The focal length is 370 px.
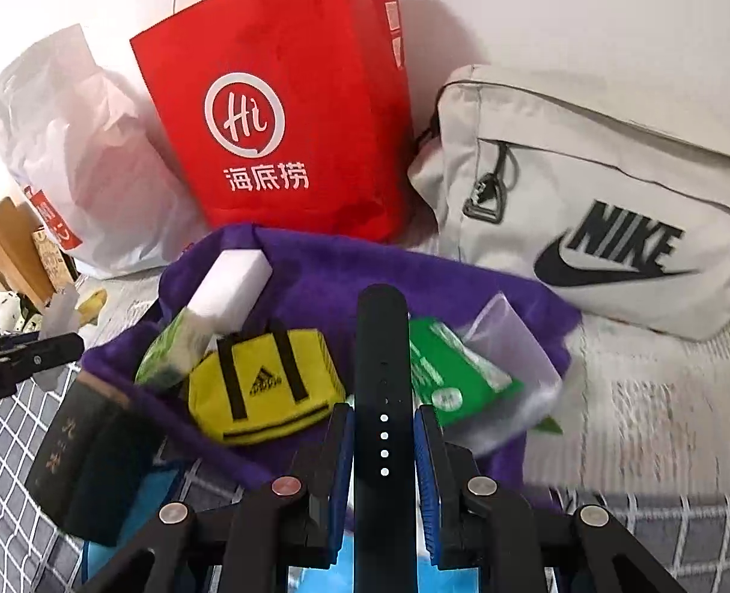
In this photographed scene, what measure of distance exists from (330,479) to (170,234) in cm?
40.8

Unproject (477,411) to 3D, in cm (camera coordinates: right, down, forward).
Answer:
(6.0, 6.1, 18.4)

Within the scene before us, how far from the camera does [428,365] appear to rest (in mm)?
228

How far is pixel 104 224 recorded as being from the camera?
333mm

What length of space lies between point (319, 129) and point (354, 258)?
4.59 inches

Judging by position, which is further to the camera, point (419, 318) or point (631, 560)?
point (419, 318)

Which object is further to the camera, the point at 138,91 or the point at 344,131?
the point at 138,91

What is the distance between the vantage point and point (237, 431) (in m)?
0.23

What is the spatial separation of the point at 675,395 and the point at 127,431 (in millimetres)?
420

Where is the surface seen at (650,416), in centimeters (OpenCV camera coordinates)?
(21.0, 8.5, 20.2)

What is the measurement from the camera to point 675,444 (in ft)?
0.59

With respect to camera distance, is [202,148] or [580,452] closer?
[580,452]

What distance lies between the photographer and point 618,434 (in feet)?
0.66

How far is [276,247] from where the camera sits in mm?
357

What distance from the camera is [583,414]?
0.22 meters

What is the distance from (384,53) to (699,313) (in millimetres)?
341

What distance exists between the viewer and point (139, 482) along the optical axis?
0.23 m

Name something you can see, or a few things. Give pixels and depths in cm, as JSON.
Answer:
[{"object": "white foam block", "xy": [232, 285], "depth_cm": 30.7}, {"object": "green packet", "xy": [437, 369], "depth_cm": 22.1}, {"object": "black watch strap", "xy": [384, 333], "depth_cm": 13.5}, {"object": "grey Nike bag", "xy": [605, 201], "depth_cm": 21.8}, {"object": "red paper bag", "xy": [292, 111], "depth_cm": 26.8}, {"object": "green tissue pack", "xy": [166, 345], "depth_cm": 24.7}]
